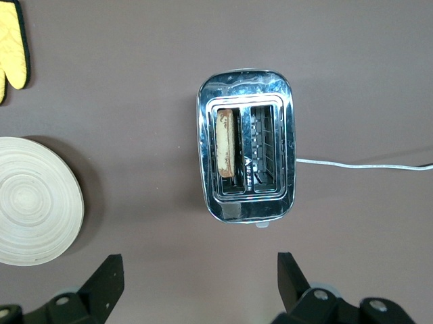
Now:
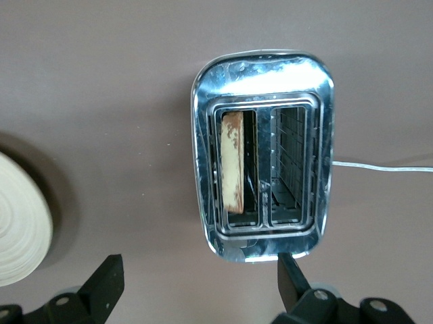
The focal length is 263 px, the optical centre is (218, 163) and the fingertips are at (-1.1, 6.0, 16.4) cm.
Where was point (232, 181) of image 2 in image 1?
[223, 150]
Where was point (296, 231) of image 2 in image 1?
[273, 197]
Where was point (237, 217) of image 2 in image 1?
[229, 189]
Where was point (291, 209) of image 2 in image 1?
[270, 184]
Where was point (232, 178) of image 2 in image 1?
[223, 148]
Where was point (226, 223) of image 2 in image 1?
[221, 190]
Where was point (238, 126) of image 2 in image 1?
[227, 115]
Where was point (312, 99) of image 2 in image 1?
[277, 100]
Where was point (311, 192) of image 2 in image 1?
[282, 167]
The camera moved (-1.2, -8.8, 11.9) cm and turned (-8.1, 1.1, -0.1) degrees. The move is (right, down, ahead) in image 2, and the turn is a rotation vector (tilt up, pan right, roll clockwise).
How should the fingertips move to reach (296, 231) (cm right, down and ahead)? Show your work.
In image 1: (273, 197)
Lens distortion: small
Without the rotation = (273, 197) rotated by (8.1, -1.1, 0.1) degrees = (267, 160)
Disparity in y = 160 - 231 = -71 px
Pixels from centre = 160 - 163 = -3 px
Depth = (focal length * move down - pixels from centre * move ahead) / disparity = (263 * (-8.8) - (-3) * 11.9) / (-71) = (-2314.4 - (-35.7)) / (-71) = -2278.7 / (-71) = 32.1 cm
Right of the camera ~ 9.6 cm
Down from the camera ~ 8.4 cm
From the fingertips = (right, down, depth) - fingertips = (9.6, 8.4, 32.1) - (-1.1, 6.0, 16.4) = (10.7, 2.4, 15.7) cm
Would closing now pinch that exact spot? no
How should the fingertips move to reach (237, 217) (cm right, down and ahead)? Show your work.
In image 1: (229, 189)
Lens distortion: small
Without the rotation = (229, 189) rotated by (8.1, -1.1, 0.1) degrees = (224, 152)
Disparity in y = 152 - 217 = -65 px
Pixels from centre = 152 - 163 = -11 px
Depth = (focal length * move down - pixels from centre * move ahead) / disparity = (263 * (-8.8) - (-11) * 11.9) / (-65) = (-2314.4 - (-130.9)) / (-65) = -2183.5 / (-65) = 33.6 cm
Right of the camera = (x - centre x) * depth / focal length = (237 - 218) * 33.6 / 263 = 2.4 cm
Down from the camera = (y - centre y) * depth / focal length = (217 - 163) * 33.6 / 263 = 6.9 cm
From the fingertips = (right, down, depth) - fingertips = (2.4, 6.9, 33.6) - (-1.1, 6.0, 16.4) = (3.5, 0.9, 17.2) cm
Would closing now pinch that exact spot? no
